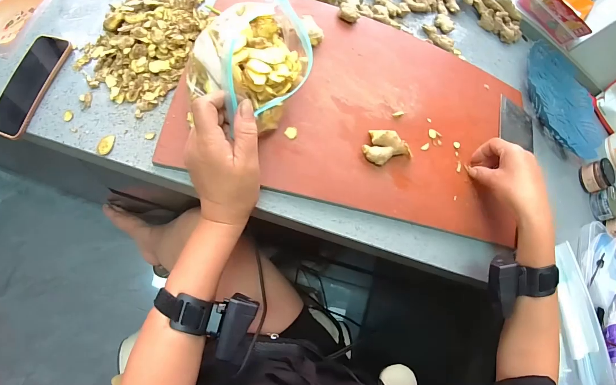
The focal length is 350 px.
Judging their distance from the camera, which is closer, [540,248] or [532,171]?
[540,248]

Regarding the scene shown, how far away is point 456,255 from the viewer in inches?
16.62

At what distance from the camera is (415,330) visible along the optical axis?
3.311 ft

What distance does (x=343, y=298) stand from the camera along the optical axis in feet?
4.06

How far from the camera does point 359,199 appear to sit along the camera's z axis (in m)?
0.40

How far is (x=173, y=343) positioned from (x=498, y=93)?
23.57 inches

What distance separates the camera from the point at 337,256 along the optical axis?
3.722 ft

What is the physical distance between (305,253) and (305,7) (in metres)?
0.85

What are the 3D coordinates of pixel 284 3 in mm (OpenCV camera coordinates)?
(-26, -200, 328)

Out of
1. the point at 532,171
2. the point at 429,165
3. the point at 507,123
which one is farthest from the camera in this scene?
the point at 507,123

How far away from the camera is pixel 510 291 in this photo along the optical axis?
327mm

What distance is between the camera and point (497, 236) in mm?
438

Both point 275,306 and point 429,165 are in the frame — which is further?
point 275,306

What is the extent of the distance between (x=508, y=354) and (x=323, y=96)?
0.39 m

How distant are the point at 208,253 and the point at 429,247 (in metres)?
0.27

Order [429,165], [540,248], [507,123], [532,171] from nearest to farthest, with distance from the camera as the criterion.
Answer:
[540,248], [532,171], [429,165], [507,123]

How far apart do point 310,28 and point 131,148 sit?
0.27m

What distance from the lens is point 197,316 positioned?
301 mm

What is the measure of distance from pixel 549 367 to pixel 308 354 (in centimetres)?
33.2

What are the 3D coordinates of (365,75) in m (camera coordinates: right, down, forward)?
(0.075, -0.158, 0.446)

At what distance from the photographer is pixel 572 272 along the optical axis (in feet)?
1.44

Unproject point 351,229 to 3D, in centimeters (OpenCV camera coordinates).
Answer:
(5.0, 4.2, 39.6)
